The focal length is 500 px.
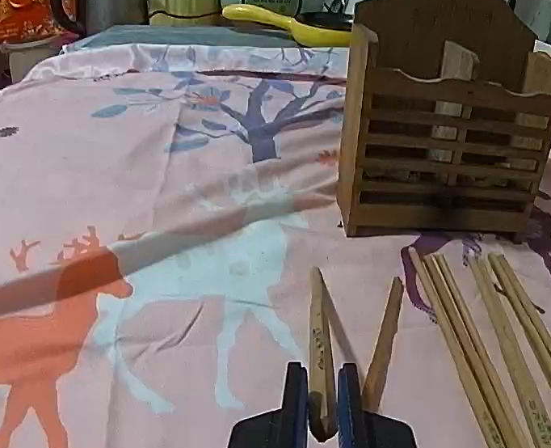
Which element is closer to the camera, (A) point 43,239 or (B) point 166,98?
(A) point 43,239

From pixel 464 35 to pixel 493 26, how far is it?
0.083ft

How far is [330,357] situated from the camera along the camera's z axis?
247 millimetres

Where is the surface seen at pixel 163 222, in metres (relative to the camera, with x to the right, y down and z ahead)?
(-0.078, -0.001, 0.339)

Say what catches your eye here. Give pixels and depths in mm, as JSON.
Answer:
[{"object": "wooden holder", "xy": [450, 124], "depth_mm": 308}]

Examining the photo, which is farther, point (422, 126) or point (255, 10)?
point (255, 10)

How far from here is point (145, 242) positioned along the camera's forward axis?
0.31m

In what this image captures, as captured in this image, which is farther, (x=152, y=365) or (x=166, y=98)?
(x=166, y=98)

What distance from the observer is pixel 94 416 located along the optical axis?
214 millimetres

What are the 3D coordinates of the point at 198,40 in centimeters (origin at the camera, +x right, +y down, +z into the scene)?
(-13.5, -31.2, 79.9)

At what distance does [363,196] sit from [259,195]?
8.1 cm

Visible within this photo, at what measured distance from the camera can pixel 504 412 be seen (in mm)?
220

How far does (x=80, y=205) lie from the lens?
36.0cm

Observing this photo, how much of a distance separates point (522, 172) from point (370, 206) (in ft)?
0.38

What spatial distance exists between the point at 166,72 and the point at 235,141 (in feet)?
0.78

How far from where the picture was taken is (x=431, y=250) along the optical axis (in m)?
0.33

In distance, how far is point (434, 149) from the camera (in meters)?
0.32

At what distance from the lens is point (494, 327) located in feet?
0.90
